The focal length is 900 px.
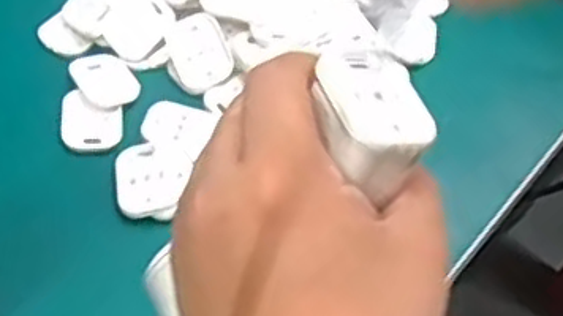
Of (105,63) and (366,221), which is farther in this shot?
(105,63)

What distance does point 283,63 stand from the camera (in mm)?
278

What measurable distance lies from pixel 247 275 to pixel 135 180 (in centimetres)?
18.4

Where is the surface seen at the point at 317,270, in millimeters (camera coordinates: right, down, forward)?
(10, 32, 257)

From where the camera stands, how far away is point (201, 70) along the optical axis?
476mm

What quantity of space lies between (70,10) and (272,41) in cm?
11.5

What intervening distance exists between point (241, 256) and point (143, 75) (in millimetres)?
239

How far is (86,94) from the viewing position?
45.8 centimetres

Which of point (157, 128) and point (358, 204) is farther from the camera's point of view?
point (157, 128)

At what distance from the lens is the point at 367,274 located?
0.861 ft

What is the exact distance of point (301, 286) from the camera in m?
0.255

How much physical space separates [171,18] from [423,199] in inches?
9.59

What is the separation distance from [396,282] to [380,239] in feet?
0.043

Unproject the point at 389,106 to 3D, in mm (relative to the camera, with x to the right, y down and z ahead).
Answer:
(32, -15, 269)

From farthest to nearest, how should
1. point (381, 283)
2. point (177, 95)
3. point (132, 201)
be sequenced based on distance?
point (177, 95) → point (132, 201) → point (381, 283)

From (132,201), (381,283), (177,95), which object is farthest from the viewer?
(177,95)

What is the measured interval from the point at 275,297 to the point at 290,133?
46 mm

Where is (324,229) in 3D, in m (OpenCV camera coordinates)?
(0.012, 0.020, 0.258)

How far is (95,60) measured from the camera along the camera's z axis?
0.473 meters

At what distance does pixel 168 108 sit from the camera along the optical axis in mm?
462

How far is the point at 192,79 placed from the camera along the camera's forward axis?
0.476 meters

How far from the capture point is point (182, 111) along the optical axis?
18.14 inches

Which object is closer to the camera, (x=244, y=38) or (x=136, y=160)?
(x=136, y=160)
